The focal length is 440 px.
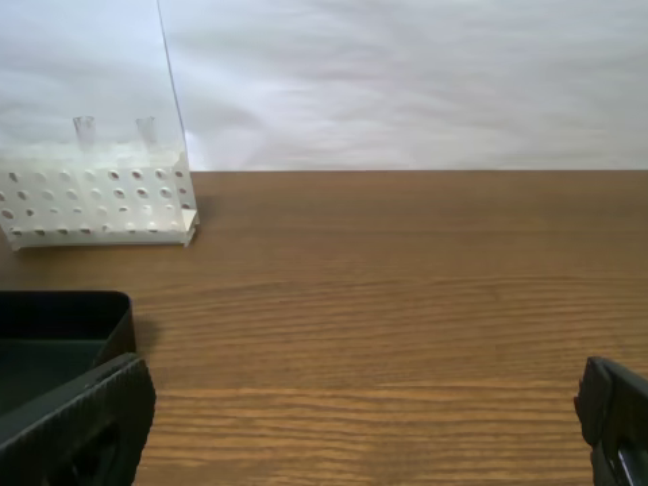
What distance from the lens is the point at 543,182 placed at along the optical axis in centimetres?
58.4

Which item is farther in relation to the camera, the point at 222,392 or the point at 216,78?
the point at 216,78

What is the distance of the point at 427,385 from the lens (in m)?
0.306

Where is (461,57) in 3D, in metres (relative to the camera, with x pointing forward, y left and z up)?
(0.549, -0.175, 0.237)

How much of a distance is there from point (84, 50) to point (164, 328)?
1.294 ft

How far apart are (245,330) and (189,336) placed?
0.043m

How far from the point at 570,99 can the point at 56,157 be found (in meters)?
0.614

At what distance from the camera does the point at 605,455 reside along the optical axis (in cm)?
7.8

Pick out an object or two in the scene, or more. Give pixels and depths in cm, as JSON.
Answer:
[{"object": "tray", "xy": [29, 313], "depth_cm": 34.8}, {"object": "rack", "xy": [89, 205], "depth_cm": 45.5}]

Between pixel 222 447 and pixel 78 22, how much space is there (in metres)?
0.522

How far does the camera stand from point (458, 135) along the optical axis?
60.3 centimetres

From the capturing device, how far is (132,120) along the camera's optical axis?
60.6 centimetres

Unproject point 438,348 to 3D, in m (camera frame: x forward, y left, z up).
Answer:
(0.336, -0.089, -0.083)

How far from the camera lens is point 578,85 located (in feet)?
1.838

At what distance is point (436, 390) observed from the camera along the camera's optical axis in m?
0.302

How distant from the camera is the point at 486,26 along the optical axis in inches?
20.80

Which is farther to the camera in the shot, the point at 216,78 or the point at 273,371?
the point at 216,78

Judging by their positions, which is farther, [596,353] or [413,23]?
[413,23]
